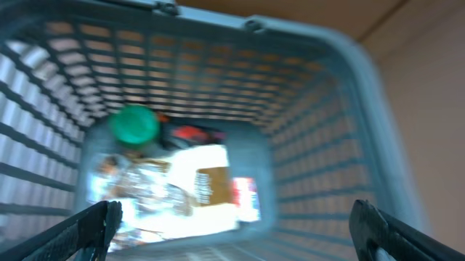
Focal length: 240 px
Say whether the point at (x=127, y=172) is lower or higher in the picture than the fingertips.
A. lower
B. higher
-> B.
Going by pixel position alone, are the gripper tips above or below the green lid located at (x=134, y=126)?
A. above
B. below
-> B.
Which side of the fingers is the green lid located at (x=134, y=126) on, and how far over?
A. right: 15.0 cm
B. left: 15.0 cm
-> B.
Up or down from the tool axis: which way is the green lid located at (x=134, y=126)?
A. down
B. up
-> A.
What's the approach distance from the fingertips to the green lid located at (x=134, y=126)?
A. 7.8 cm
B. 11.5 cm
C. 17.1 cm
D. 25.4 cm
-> D.
